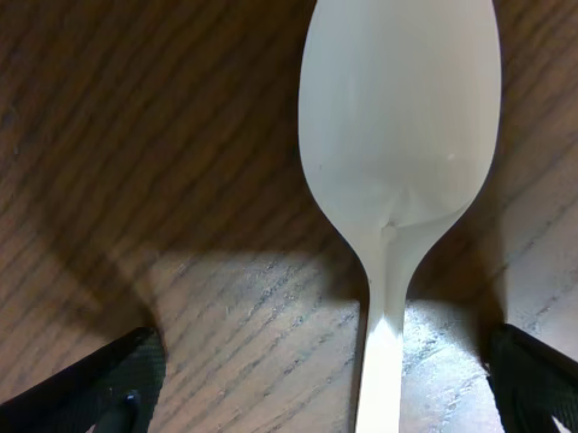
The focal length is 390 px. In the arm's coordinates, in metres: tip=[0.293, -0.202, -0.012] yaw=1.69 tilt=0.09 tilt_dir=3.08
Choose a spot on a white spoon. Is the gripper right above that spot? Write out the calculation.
White spoon: at (400, 76)
Spot straight below the gripper: (317, 355)
Error right in the image ≈ 0.015 m
Error up in the image ≈ 0.065 m
Image right, in the arm's axes = (cos(yaw), sin(yaw)) = (cos(1.69), sin(1.69)) = (-0.119, 0.993)
Image up, in the arm's axes = (-sin(yaw), cos(yaw)) = (-0.993, -0.119)
Move = error right × image right + error up × image up = 0.015 × (-0.119, 0.993) + 0.065 × (-0.993, -0.119) = (-0.066, 0.007) m
Goal = tip + move = (0.293, -0.202) + (-0.066, 0.007) = (0.227, -0.195) m
Distance to move = √((-0.066)² + 0.007²) = 0.066 m
Lined up (within 0.02 m)? 0.066 ≥ 0.02, so no
